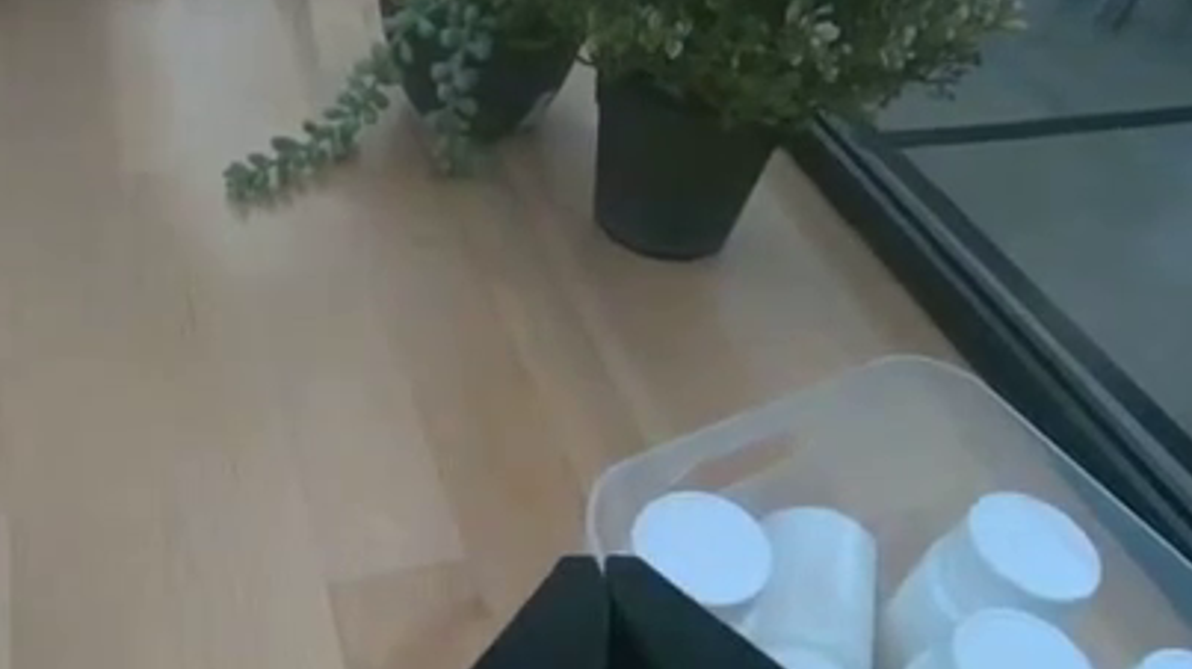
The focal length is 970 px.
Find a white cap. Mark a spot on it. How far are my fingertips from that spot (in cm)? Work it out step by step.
Where the fingertips would meet: at (599, 632), depth ≈ 10.9 cm
White cap: at (699, 540), depth ≈ 24.4 cm
Ahead = object depth − fingertip depth = 24.4 − 10.9 = 13.5 cm
Right of the fingertips ≈ 3.9 cm
Down from the fingertips ≈ 0.0 cm
Straight-line distance = √(ahead² + right² + down²) = √(13.5² + 3.9² + 0.0²) = 14.1 cm
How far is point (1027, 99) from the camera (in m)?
2.482
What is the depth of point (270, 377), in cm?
36.3
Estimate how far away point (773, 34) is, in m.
0.309
